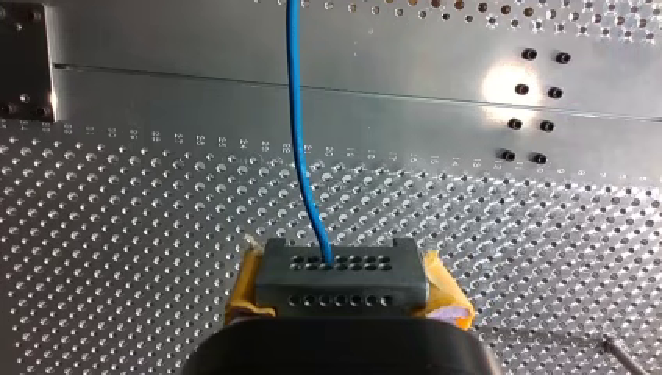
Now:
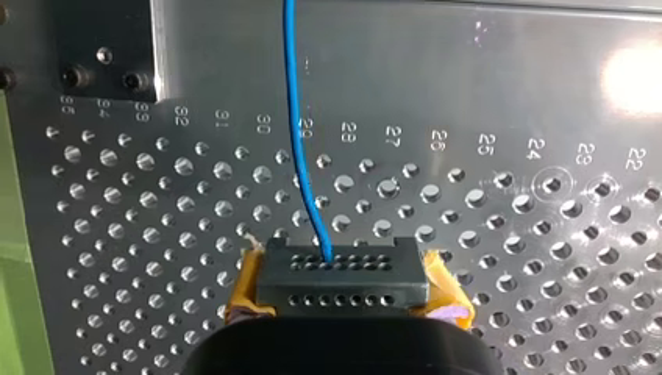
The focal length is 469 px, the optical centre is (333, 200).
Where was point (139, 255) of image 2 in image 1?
[44, 206]
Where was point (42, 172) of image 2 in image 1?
out of view
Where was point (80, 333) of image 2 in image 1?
[6, 257]
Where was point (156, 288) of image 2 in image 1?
[55, 225]
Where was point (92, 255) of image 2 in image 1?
[15, 208]
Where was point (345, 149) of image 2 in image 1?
[155, 145]
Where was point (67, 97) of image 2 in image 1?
out of view
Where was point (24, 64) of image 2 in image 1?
out of view
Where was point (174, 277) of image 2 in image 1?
[65, 218]
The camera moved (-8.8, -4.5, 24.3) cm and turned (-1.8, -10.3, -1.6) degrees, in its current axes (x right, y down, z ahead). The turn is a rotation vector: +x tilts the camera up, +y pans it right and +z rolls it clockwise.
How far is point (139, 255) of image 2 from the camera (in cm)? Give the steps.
In image 1: (44, 206)
Lens distortion: small
Corrected for the turn = (44, 206) rotated by (1.8, 10.3, 1.6) degrees = (150, 185)
Shift in y = 185 - 255 = -70 px
Pixels from centre = 185 - 200 = -15 px
Depth = (focal length * move down - pixels from centre * move ahead) / shift = (469 * (-4.5) - (-15) * 24.3) / (-70) = (-2110.5 - (-364.5)) / (-70) = -1746 / (-70) = 24.9 cm
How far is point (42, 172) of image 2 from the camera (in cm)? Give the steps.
In image 1: out of view, so can't triangulate
Depth: about 24.7 cm
